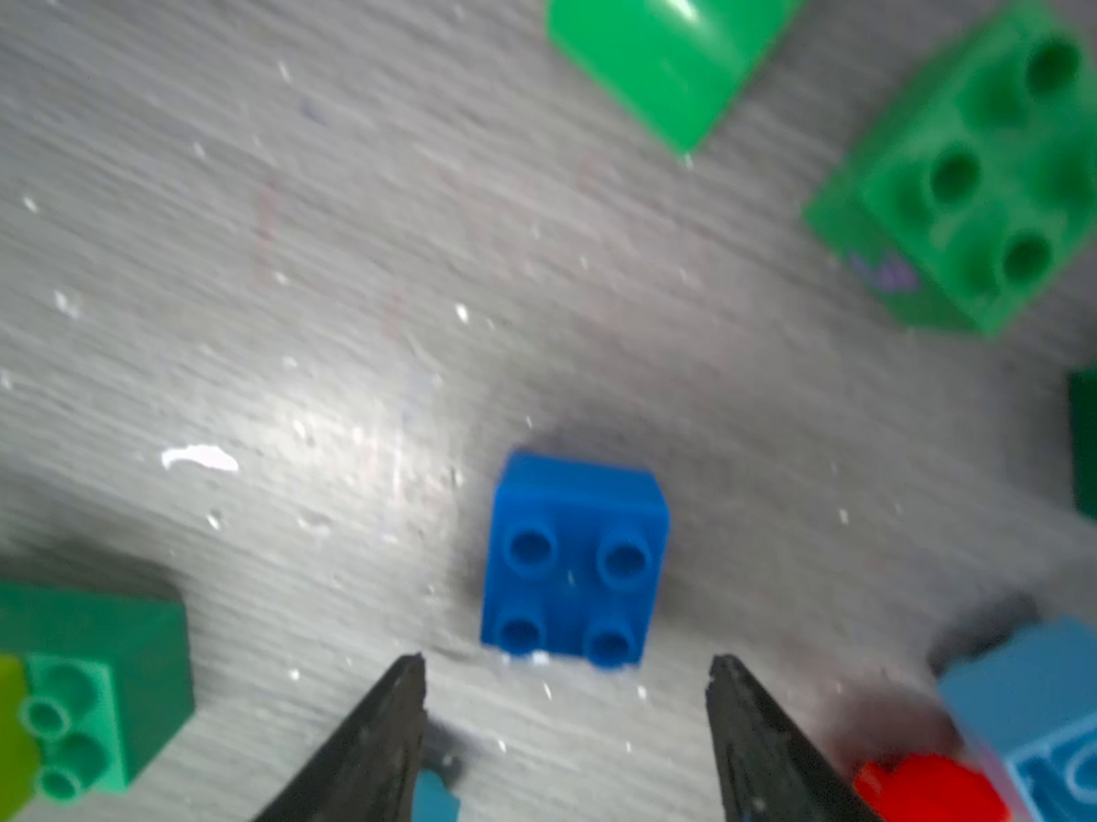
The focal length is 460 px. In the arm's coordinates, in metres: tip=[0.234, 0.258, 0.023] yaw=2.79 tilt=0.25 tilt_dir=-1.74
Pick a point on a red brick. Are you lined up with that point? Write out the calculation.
Red brick: at (930, 786)
Where the gripper would land: (582, 628)
Error right in the picture ~ 0.082 m
Error up in the picture ~ -0.031 m
Picture right, in the arm's axes = (cos(yaw), sin(yaw)) = (cos(2.79), sin(2.79)) = (-0.939, 0.344)
Picture up, in the arm's axes = (-sin(yaw), cos(yaw)) = (-0.344, -0.939)
Move = error right * picture right + error up * picture up = 0.082 * (-0.939, 0.344) + (-0.031) * (-0.344, -0.939) = (-0.066, 0.057) m
New position = tip + move = (0.234, 0.258) + (-0.066, 0.057) = (0.168, 0.315) m
Length of the move = sqrt((-0.066)**2 + 0.057**2) = 0.087 m
Lined up (within 0.02 m)? 0.087 >= 0.02, so no
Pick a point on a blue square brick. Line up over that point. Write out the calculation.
Blue square brick: at (577, 563)
Where the gripper would land: (582, 628)
Error right in the picture ~ 0.000 m
Error up in the picture ~ 0.028 m
Picture right, in the arm's axes = (cos(yaw), sin(yaw)) = (cos(2.79), sin(2.79)) = (-0.939, 0.344)
Picture up, in the arm's axes = (-sin(yaw), cos(yaw)) = (-0.344, -0.939)
Move = error right * picture right + error up * picture up = 0.000 * (-0.939, 0.344) + 0.028 * (-0.344, -0.939) = (-0.010, -0.026) m
New position = tip + move = (0.234, 0.258) + (-0.010, -0.026) = (0.224, 0.232) m
Length of the move = sqrt((-0.010)**2 + (-0.026)**2) = 0.028 m
Lined up already (within 0.02 m)? 0.028 >= 0.02, so no
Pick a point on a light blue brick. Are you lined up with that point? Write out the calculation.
Light blue brick: at (1088, 727)
Where the gripper would land: (582, 628)
Error right in the picture ~ 0.096 m
Error up in the picture ~ -0.002 m
Picture right, in the arm's axes = (cos(yaw), sin(yaw)) = (cos(2.79), sin(2.79)) = (-0.939, 0.344)
Picture up, in the arm's axes = (-sin(yaw), cos(yaw)) = (-0.344, -0.939)
Move = error right * picture right + error up * picture up = 0.096 * (-0.939, 0.344) + (-0.002) * (-0.344, -0.939) = (-0.089, 0.035) m
New position = tip + move = (0.234, 0.258) + (-0.089, 0.035) = (0.145, 0.293) m
Length of the move = sqrt((-0.089)**2 + 0.035**2) = 0.096 m
Lined up (within 0.02 m)? 0.096 >= 0.02, so no
